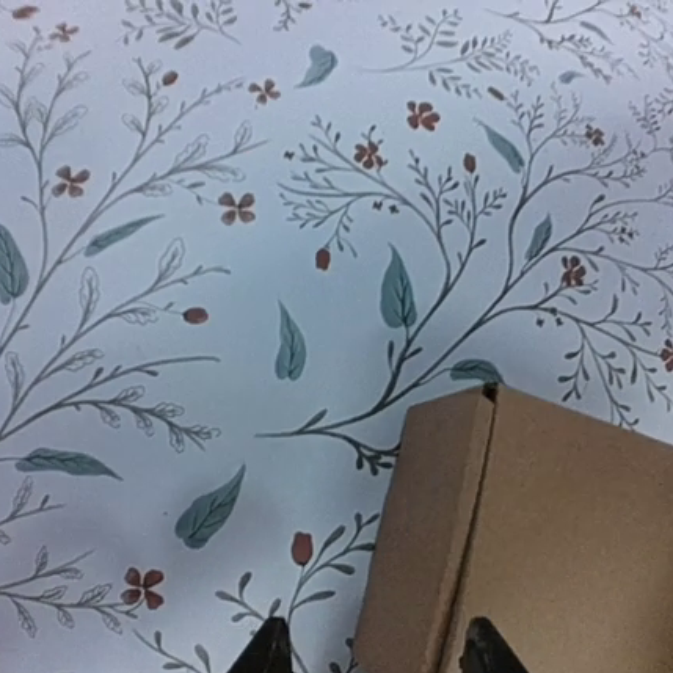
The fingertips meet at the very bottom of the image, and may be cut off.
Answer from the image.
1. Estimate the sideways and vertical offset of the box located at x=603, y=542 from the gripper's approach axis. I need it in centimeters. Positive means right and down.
[6.8, 2.2]
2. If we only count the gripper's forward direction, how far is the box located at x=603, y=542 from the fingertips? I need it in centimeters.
4.9
